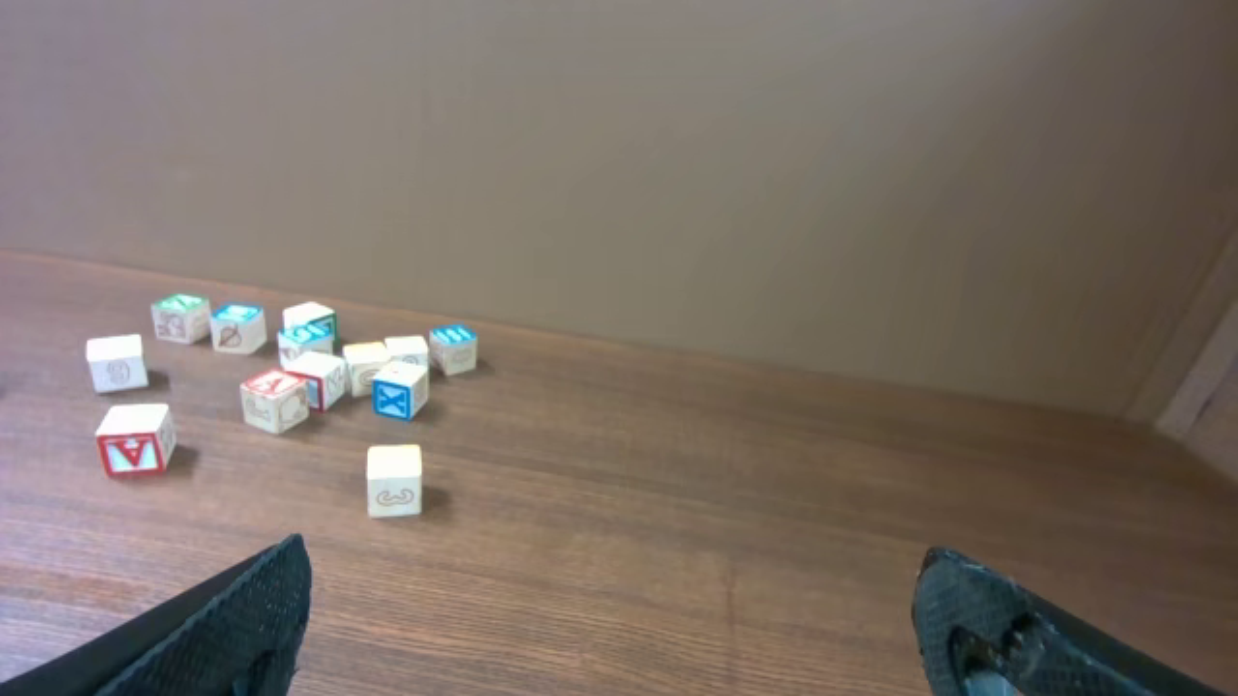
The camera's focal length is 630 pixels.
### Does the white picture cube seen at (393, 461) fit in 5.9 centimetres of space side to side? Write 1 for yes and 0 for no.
1

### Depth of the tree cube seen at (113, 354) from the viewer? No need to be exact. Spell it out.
forty-three centimetres

